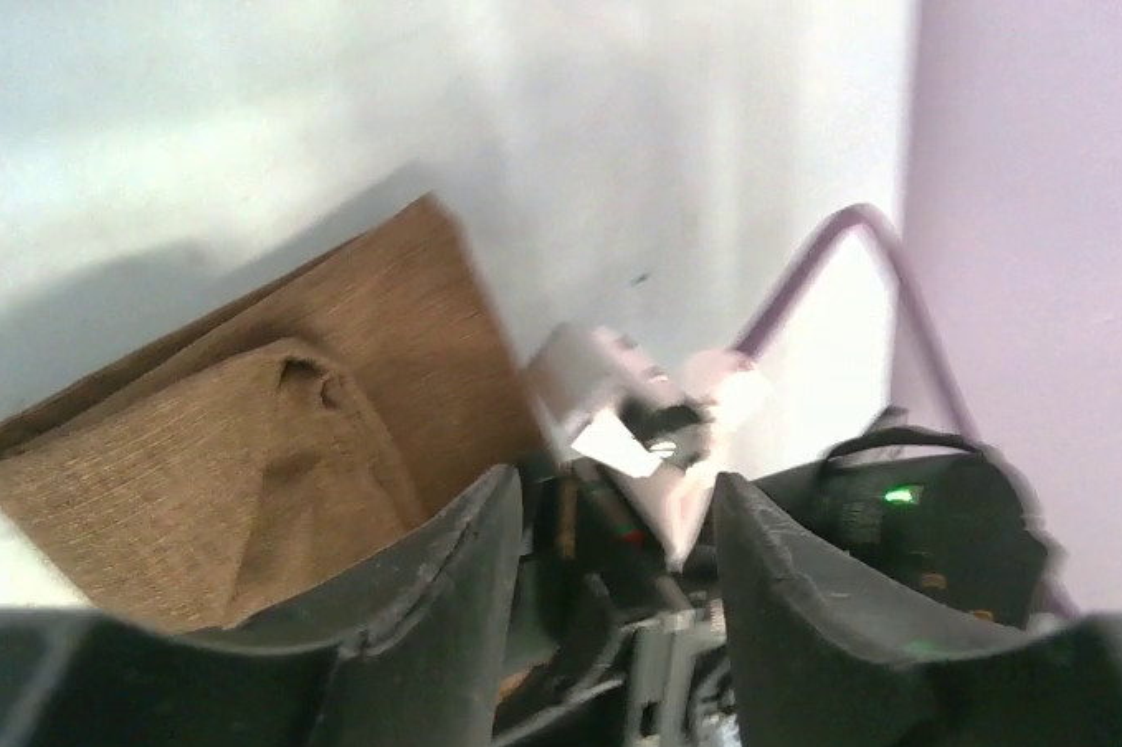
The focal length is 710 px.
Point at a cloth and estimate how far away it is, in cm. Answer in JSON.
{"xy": [235, 461], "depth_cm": 19.3}
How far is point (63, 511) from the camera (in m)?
0.166
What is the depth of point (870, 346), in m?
0.624
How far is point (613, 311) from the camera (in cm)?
33.2
